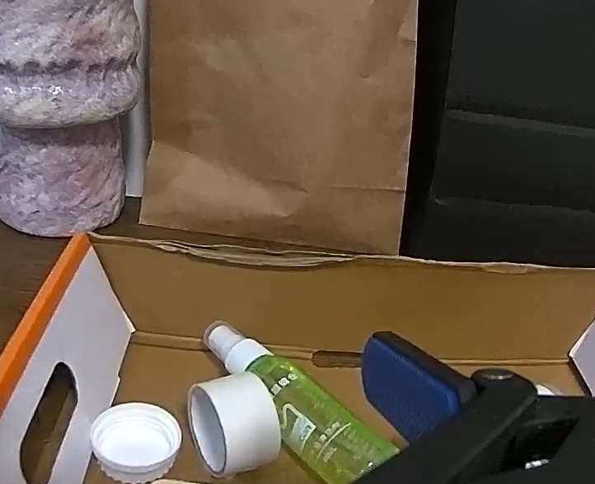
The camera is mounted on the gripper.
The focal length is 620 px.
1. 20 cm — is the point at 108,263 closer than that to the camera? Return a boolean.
false
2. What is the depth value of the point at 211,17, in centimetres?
43.1
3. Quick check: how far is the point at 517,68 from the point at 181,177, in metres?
0.267
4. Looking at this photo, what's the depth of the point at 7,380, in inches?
8.1
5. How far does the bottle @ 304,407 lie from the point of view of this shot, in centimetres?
27.6
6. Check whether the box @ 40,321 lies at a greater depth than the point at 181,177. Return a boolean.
false
